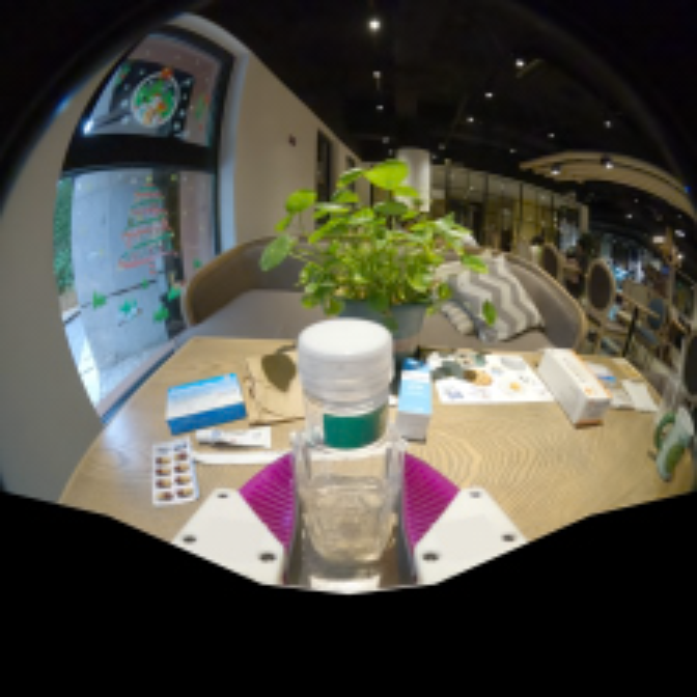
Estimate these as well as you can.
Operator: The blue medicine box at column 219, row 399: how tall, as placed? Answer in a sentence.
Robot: The blue medicine box at column 219, row 399 stands 1.4 inches high.
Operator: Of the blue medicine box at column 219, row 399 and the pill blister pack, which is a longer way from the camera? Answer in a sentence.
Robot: Of the blue medicine box at column 219, row 399 and the pill blister pack, the one sitting further away is the blue medicine box.
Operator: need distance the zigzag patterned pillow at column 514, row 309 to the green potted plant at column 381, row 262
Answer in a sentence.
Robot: The distance of the zigzag patterned pillow at column 514, row 309 from the green potted plant at column 381, row 262 is about 39.8 inches.
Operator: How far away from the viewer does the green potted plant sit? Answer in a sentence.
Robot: The green potted plant is at a depth of 12.4 inches.
